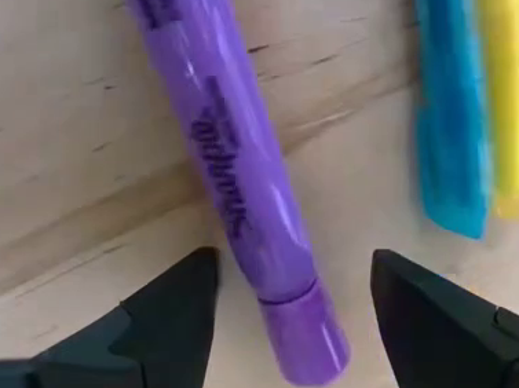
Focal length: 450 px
So that the arms' paths don't cross, which object should the left-hand arm in the image handle, the yellow marker at (505, 69) or the purple marker at (231, 178)?
Answer: the purple marker
If the picture were flipped upside down, would the blue marker at (450, 97) be above the purple marker at (231, 178)?
Answer: no
Which way would a fan aimed from the yellow marker at (505, 69) at the purple marker at (231, 178) push the air, left or right as seen by the camera?
Answer: left
With col = 1 - int(2 * x / width), which index would the blue marker at (450, 97) get, column 0 or column 1?
Answer: column 0
